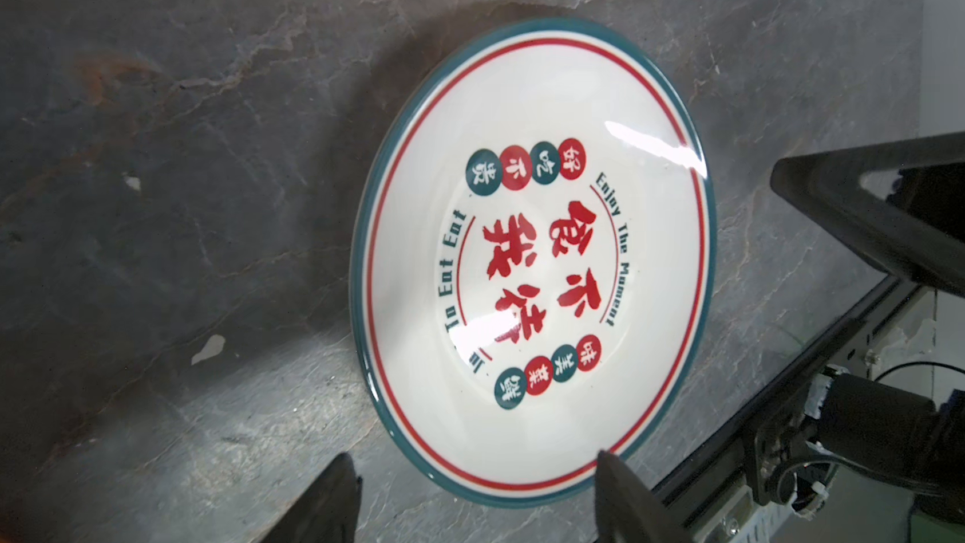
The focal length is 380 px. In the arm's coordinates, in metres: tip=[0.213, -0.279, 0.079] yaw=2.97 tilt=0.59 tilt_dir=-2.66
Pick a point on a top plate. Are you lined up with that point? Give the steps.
Top plate: pixel (533, 248)
Going straight down, the gripper lands at: (401, 380)
Offset right in the picture ≈ 0.070 m
Offset up in the picture ≈ 0.042 m
Picture right, in the arm's axes = (cos(yaw), sin(yaw)) = (cos(2.97), sin(2.97)) = (-0.985, 0.171)
Picture up, in the arm's axes = (-sin(yaw), cos(yaw)) = (-0.171, -0.985)
Move = offset right × picture right + offset up × picture up = 0.070 × (-0.985, 0.171) + 0.042 × (-0.171, -0.985) = (-0.076, -0.029) m
Goal = tip + move = (0.213, -0.279) + (-0.076, -0.029) = (0.137, -0.308) m
Distance to move = √((-0.076)² + (-0.029)²) = 0.081 m
Lined up (within 0.02 m)? 0.081 ≥ 0.02, so no
